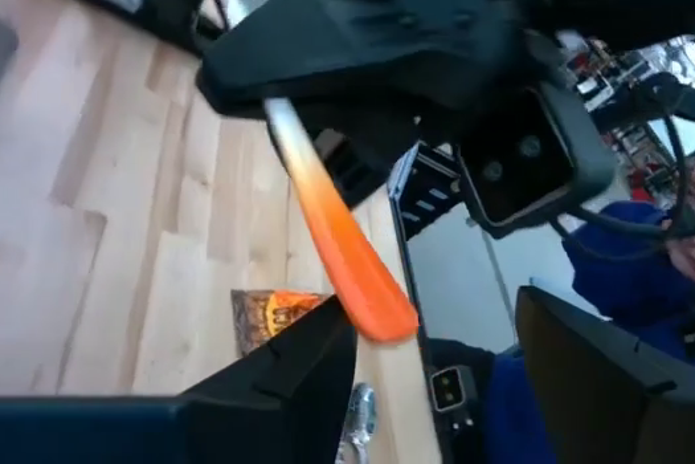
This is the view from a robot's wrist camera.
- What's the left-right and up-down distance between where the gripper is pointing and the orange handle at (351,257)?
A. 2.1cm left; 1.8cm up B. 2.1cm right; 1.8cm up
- A
